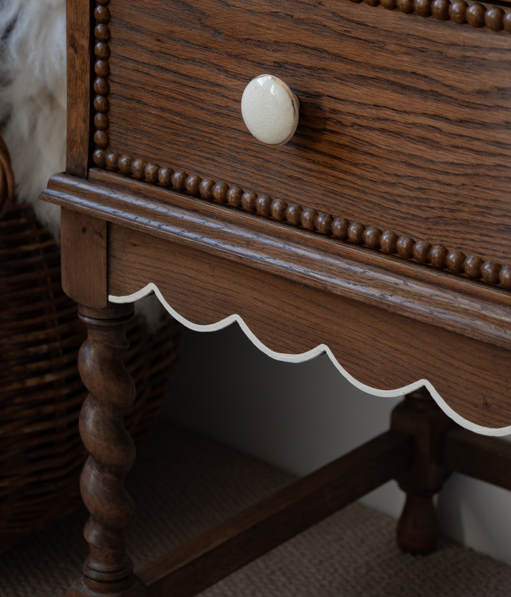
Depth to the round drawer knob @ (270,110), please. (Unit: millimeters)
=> 573 millimeters.
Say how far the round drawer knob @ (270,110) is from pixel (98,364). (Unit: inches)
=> 9.4 inches.
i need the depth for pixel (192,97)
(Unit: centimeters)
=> 62.4 centimeters.
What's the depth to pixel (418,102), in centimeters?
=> 55.6 centimeters.
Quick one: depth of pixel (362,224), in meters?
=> 0.587 meters.
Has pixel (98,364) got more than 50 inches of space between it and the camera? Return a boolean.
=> False
